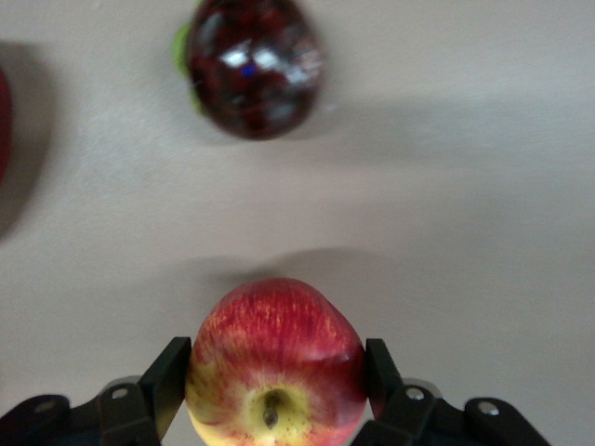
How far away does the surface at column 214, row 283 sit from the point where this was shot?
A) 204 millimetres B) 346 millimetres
A
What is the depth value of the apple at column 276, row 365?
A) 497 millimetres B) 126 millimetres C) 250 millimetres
B
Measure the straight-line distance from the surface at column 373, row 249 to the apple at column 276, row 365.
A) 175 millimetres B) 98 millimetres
B
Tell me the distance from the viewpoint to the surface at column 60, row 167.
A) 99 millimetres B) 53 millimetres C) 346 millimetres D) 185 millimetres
D
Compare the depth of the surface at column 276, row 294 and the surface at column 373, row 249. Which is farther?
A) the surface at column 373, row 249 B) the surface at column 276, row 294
A
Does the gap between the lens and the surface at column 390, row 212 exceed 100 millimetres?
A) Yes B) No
A
